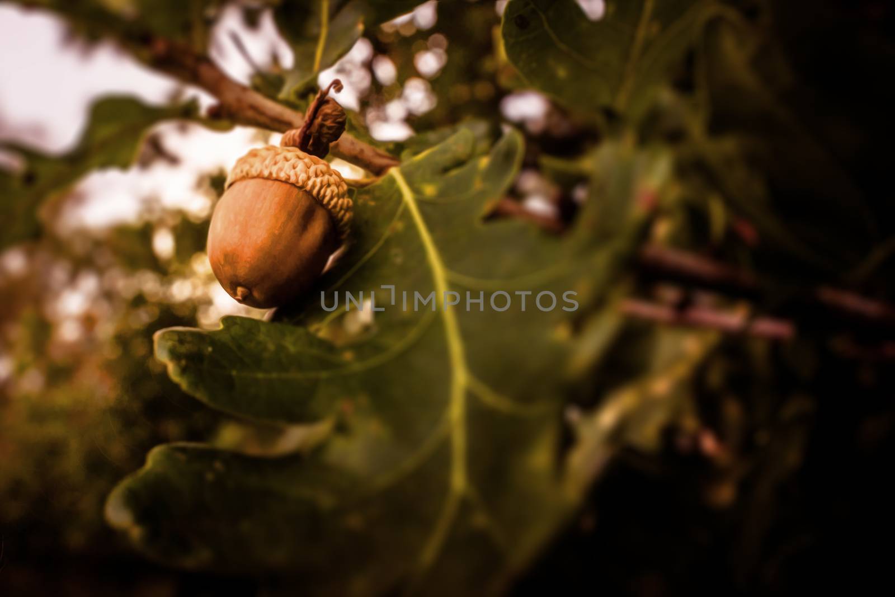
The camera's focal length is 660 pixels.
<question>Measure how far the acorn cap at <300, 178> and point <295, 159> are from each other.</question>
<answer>0.1 inches</answer>
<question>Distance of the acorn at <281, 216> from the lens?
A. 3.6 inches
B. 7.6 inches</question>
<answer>A.</answer>
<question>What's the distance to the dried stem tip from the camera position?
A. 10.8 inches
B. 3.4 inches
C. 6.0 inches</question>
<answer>B.</answer>
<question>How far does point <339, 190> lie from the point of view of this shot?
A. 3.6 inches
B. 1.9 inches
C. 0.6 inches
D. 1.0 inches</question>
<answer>A.</answer>
